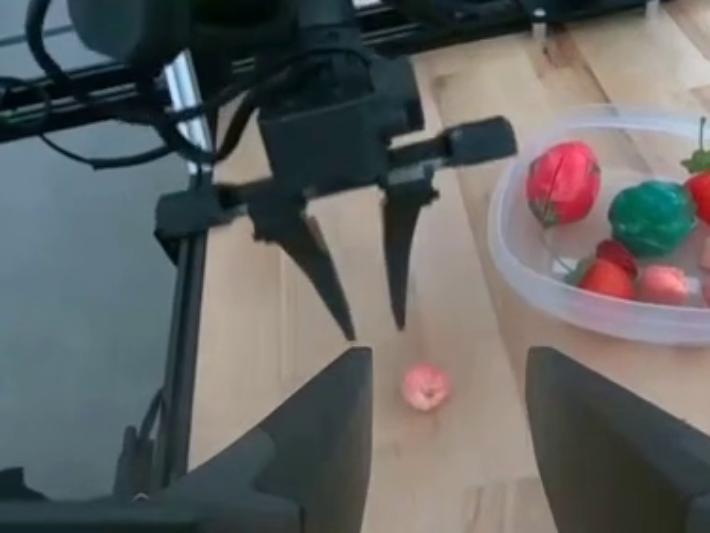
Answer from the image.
If you were aiming the camera, would you swing it left or right to put the produce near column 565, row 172 dead centre?
Answer:
Right.
A person stands across from the camera looking straight at it. To that person, is the pink fruit near column 424, row 383 on the left or right side of the produce?
Answer:
Right.
If the photo is rotated 90 degrees clockwise, which ends up farther right: the pink fruit near column 424, row 383 or the produce?
Answer:
The produce.
